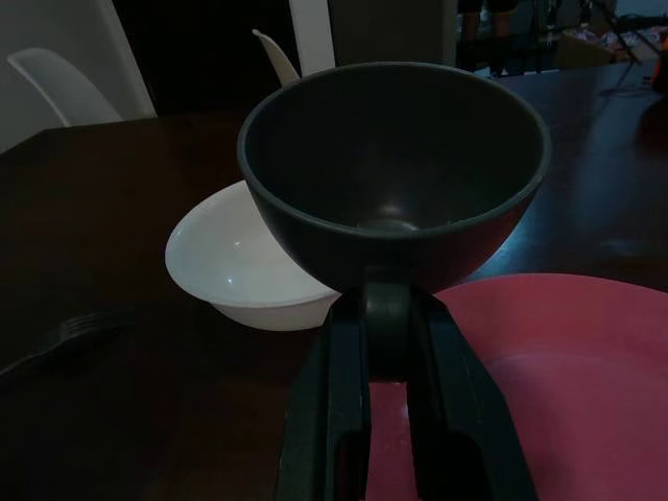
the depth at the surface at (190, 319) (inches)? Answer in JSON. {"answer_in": 10.6}
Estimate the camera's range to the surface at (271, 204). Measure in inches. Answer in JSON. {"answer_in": 3.9}
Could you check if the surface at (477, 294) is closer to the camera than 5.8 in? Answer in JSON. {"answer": false}
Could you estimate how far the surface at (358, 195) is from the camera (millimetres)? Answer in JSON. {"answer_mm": 173}
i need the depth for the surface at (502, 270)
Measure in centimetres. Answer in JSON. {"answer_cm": 26.6}
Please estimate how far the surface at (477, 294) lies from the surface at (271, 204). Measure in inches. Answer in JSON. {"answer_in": 6.2}
